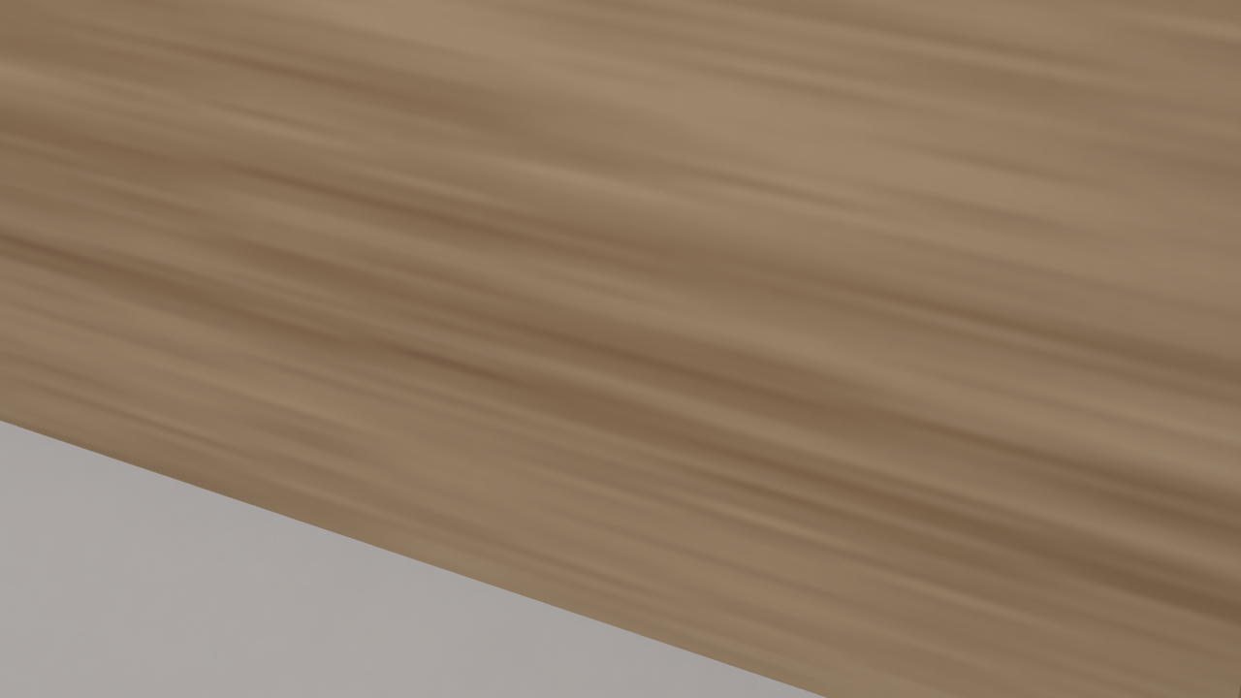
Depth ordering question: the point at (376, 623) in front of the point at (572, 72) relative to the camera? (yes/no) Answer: No
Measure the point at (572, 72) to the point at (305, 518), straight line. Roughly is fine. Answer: Roughly 12cm
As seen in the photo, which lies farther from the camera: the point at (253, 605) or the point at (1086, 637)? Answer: The point at (253, 605)
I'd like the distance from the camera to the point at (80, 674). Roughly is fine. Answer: Roughly 34cm
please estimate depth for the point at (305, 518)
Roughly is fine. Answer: Roughly 38cm
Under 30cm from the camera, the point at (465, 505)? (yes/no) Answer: No
